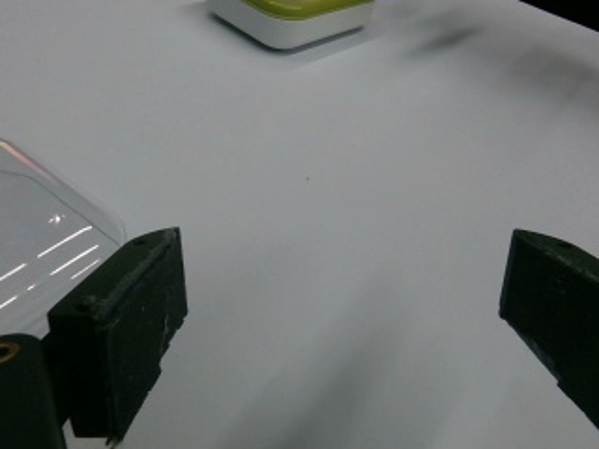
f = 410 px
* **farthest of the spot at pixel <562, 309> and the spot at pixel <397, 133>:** The spot at pixel <397, 133>
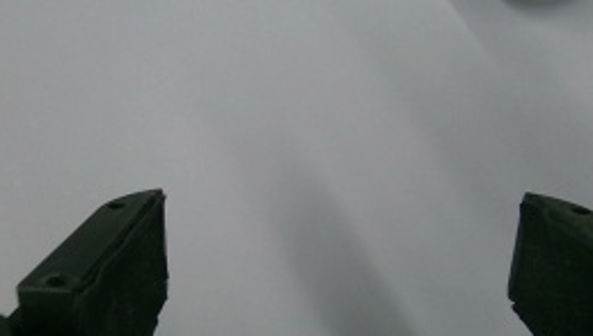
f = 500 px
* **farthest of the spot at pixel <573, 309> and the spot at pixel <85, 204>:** The spot at pixel <85, 204>
